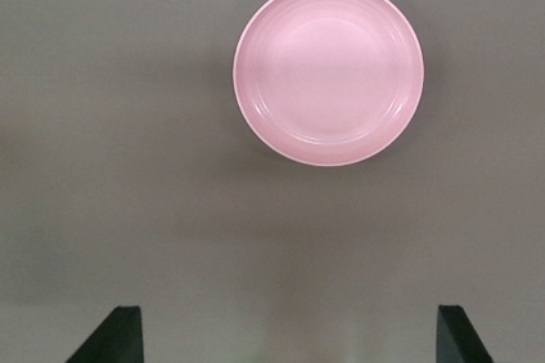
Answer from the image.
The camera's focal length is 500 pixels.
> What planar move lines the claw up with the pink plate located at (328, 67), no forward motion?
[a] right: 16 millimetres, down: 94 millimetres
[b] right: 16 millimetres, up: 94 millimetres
b
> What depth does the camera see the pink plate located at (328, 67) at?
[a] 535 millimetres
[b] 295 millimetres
a
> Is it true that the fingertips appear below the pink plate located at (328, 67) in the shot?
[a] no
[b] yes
b
